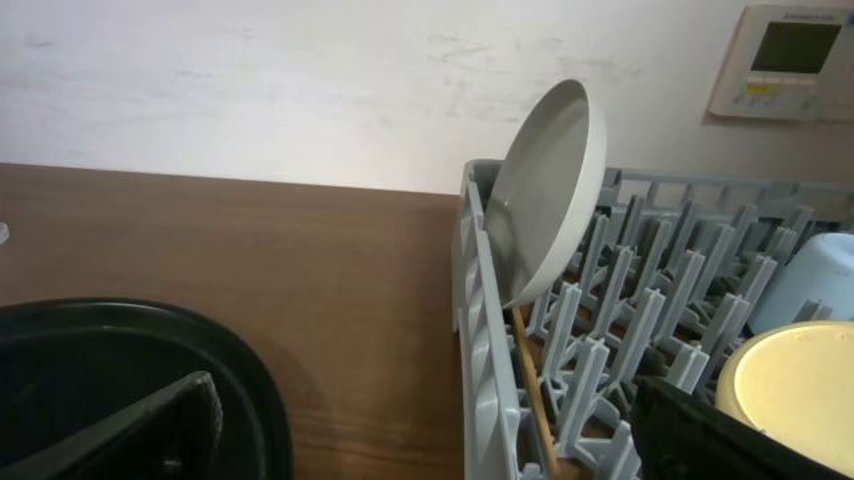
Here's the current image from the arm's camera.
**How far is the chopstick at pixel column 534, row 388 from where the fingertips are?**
22.1 cm

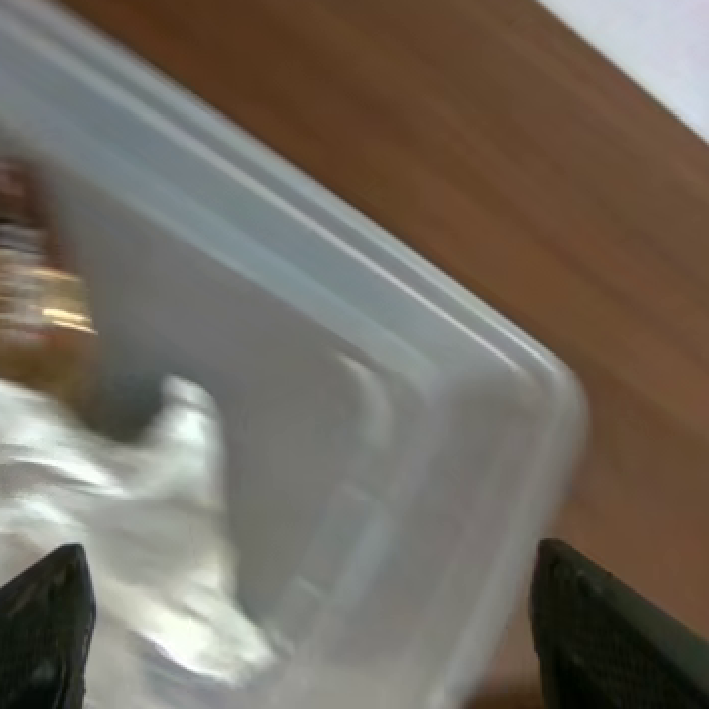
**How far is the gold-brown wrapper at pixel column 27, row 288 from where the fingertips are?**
19.6 cm

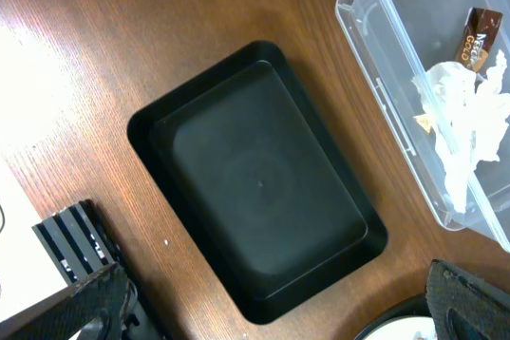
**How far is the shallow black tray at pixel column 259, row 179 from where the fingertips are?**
27.6 cm

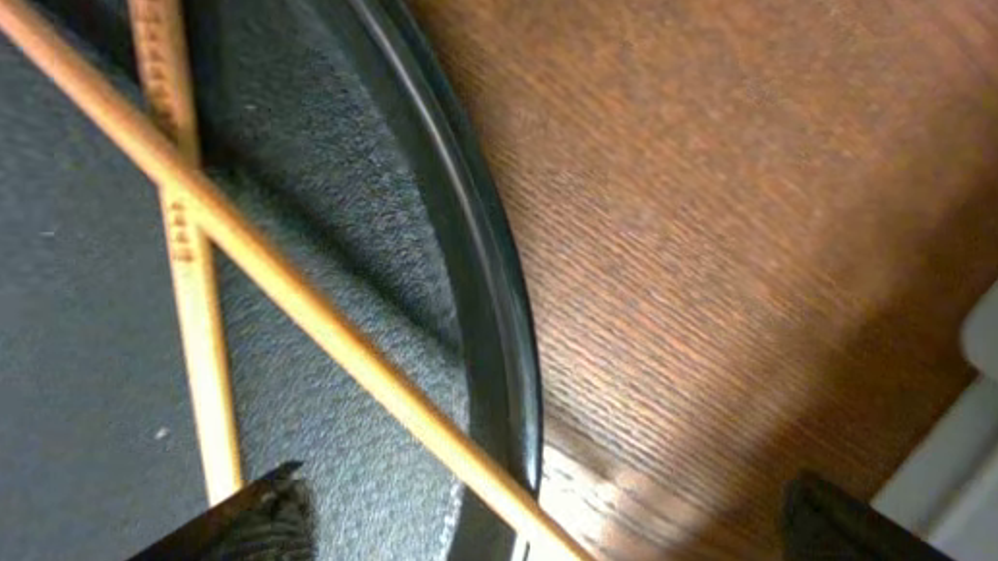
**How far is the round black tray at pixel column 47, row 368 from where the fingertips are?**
12.4 cm

